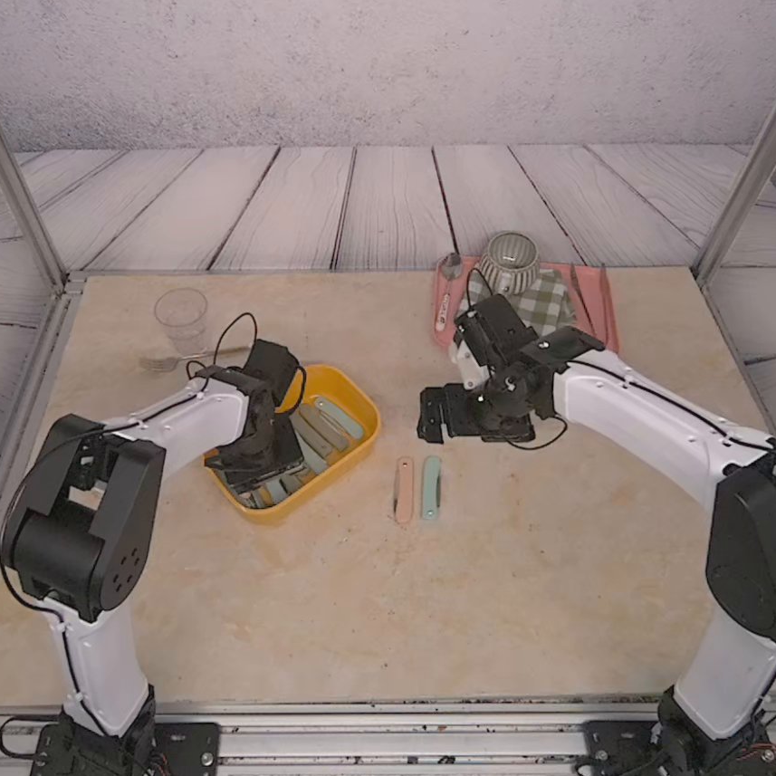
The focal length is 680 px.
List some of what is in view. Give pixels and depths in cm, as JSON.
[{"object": "pink folding fruit knife", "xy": [403, 496], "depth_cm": 95.1}, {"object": "clear plastic cup", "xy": [185, 311], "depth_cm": 112.5}, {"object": "wooden handled spoon", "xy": [167, 364], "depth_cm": 110.2}, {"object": "striped ceramic cup", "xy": [510, 260], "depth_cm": 122.1}, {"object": "pink handled spoon", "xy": [451, 263], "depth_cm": 123.1}]
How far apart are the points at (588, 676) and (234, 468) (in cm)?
49.1
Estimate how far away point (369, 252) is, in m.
1.24
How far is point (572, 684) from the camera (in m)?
0.80
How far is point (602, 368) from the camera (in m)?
0.61
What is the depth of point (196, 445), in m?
0.62
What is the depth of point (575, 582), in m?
0.89
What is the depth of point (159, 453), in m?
0.52
